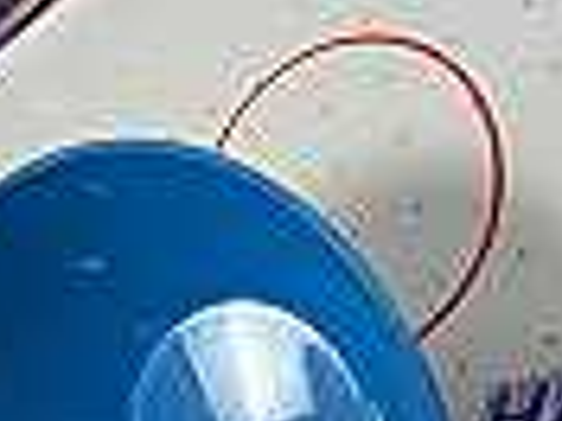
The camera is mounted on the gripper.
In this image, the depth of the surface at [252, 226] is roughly 13 cm.
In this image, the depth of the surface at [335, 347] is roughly 14 cm.
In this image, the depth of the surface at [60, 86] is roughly 32 cm.
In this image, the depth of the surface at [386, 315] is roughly 9 cm.
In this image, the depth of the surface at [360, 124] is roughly 19 cm.
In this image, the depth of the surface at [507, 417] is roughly 14 cm.
